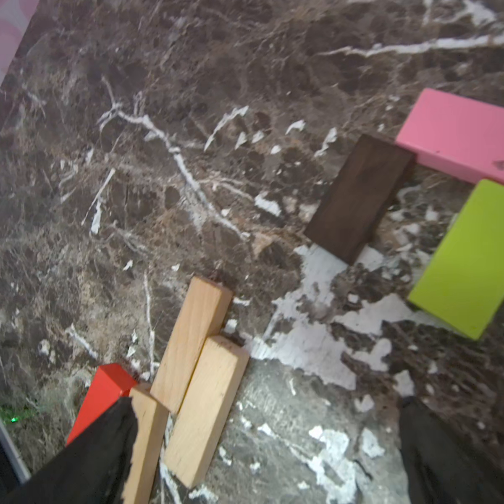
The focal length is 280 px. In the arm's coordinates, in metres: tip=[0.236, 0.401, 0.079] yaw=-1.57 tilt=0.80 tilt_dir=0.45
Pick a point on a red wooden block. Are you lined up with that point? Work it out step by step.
Red wooden block: pixel (102, 392)
Where the gripper would land if it went straight down: (316, 380)
Error right in the picture ≈ -0.146 m
Error up in the picture ≈ -0.015 m
Picture right, in the arm's axes = (cos(yaw), sin(yaw)) = (cos(-1.57), sin(-1.57)) = (0.001, -1.000)
Picture up, in the arm's axes = (-sin(yaw), cos(yaw)) = (1.000, 0.001)
Move = error right × picture right + error up × picture up = -0.146 × (0.001, -1.000) + (-0.015) × (1.000, 0.001) = (-0.015, 0.146) m
Goal = tip + move = (0.236, 0.401) + (-0.015, 0.146) = (0.221, 0.547) m
Distance to move = √((-0.015)² + 0.146²) = 0.147 m
Lined up (within 0.02 m)? 0.147 ≥ 0.02, so no
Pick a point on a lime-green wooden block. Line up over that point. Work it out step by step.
Lime-green wooden block: pixel (483, 259)
Where the gripper would land if it went straight down: (316, 380)
Error right in the picture ≈ 0.079 m
Error up in the picture ≈ 0.053 m
Picture right, in the arm's axes = (cos(yaw), sin(yaw)) = (cos(-1.57), sin(-1.57)) = (0.001, -1.000)
Picture up, in the arm's axes = (-sin(yaw), cos(yaw)) = (1.000, 0.001)
Move = error right × picture right + error up × picture up = 0.079 × (0.001, -1.000) + 0.053 × (1.000, 0.001) = (0.053, -0.079) m
Goal = tip + move = (0.236, 0.401) + (0.053, -0.079) = (0.289, 0.322) m
Distance to move = √(0.053² + (-0.079)²) = 0.095 m
Lined up before moving (within 0.02 m)? 0.095 ≥ 0.02, so no
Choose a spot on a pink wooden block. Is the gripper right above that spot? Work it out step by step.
Pink wooden block: pixel (483, 140)
Where the gripper would land if it went straight down: (316, 380)
Error right in the picture ≈ 0.086 m
Error up in the picture ≈ 0.104 m
Picture right, in the arm's axes = (cos(yaw), sin(yaw)) = (cos(-1.57), sin(-1.57)) = (0.001, -1.000)
Picture up, in the arm's axes = (-sin(yaw), cos(yaw)) = (1.000, 0.001)
Move = error right × picture right + error up × picture up = 0.086 × (0.001, -1.000) + 0.104 × (1.000, 0.001) = (0.104, -0.086) m
Goal = tip + move = (0.236, 0.401) + (0.104, -0.086) = (0.340, 0.315) m
Distance to move = √(0.104² + (-0.086)²) = 0.135 m
Lined up (within 0.02 m)? 0.135 ≥ 0.02, so no
